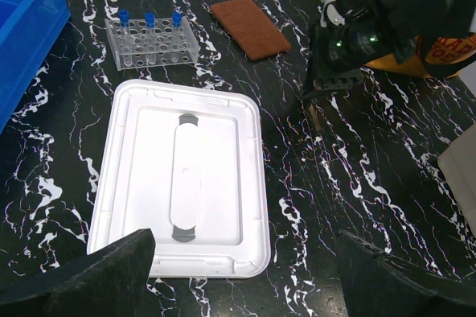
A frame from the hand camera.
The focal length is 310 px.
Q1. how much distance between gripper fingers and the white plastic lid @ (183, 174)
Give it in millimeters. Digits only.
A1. 303

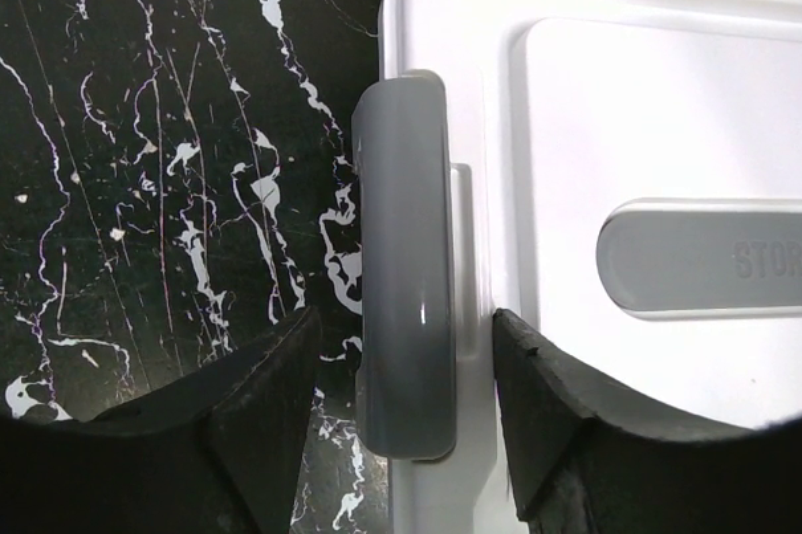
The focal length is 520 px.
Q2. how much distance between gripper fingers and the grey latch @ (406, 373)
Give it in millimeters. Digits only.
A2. 20

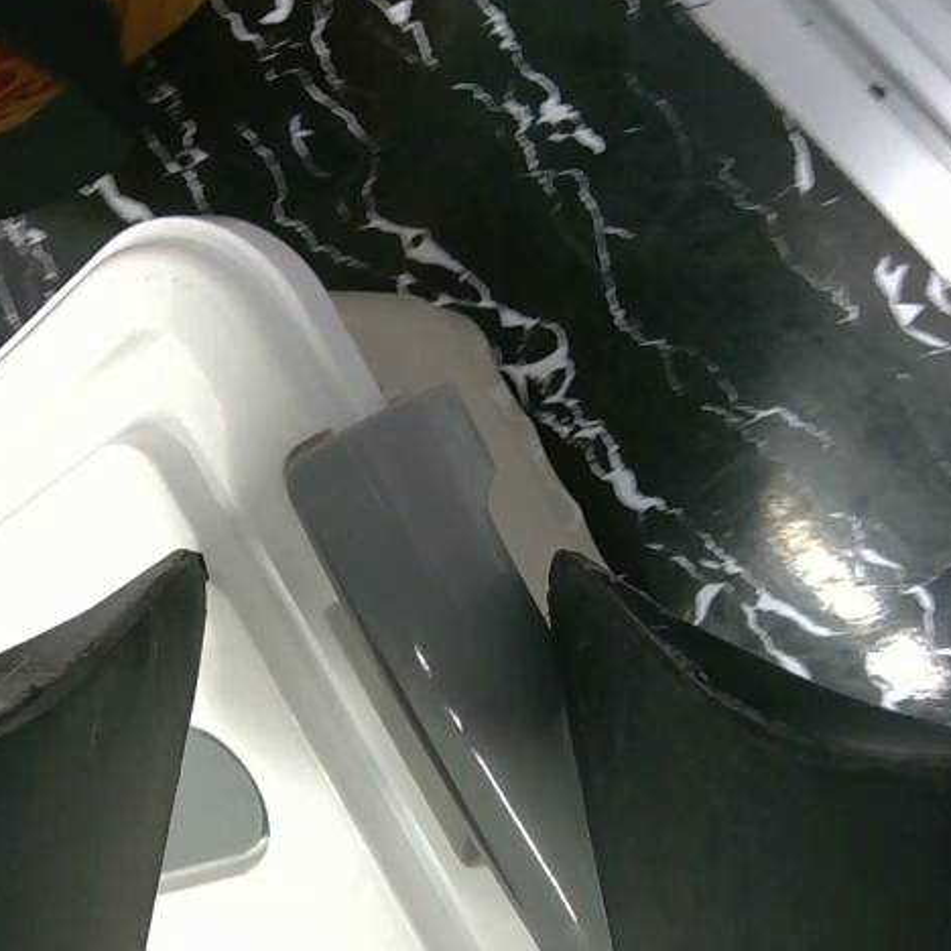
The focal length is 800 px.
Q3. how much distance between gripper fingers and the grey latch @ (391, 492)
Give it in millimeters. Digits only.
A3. 26

